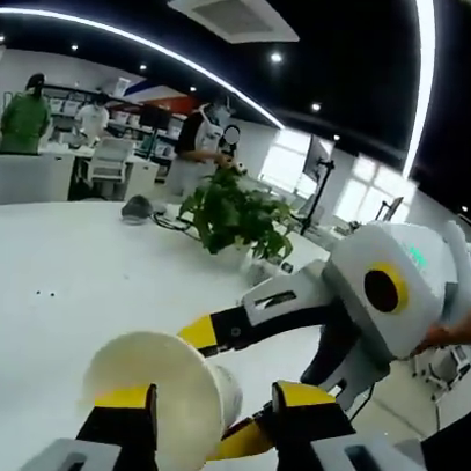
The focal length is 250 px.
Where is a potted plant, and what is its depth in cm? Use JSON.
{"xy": [237, 218], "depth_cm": 72.8}
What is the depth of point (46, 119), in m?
1.603
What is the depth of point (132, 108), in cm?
434.6
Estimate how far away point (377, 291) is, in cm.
10.6
